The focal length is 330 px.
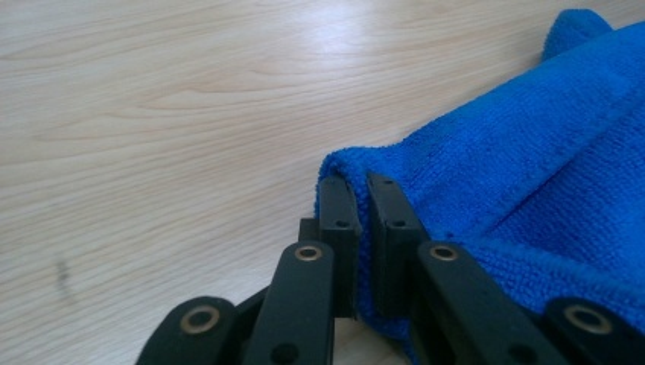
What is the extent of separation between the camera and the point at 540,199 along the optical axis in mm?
99

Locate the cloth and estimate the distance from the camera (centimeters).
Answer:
(533,151), 10.0 centimeters

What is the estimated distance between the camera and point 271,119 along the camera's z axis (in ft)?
0.48

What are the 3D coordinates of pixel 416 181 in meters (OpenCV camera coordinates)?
(0.027, 0.000, 0.097)

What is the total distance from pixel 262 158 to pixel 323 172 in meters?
0.03

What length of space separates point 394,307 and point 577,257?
0.178 feet

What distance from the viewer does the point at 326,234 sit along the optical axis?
76 millimetres

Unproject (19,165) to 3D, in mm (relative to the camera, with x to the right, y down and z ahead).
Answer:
(-116, -7, 125)

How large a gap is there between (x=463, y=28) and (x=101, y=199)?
0.675ft

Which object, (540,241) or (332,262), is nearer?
(332,262)

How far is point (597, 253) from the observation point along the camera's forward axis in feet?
0.29

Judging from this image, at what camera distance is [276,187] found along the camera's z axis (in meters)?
0.13

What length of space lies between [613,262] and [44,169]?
0.620ft

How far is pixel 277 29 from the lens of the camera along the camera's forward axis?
0.18 meters

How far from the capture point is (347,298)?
78 millimetres

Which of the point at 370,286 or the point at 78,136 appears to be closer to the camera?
the point at 370,286

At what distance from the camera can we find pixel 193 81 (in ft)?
0.51

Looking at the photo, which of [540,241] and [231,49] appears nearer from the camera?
[540,241]
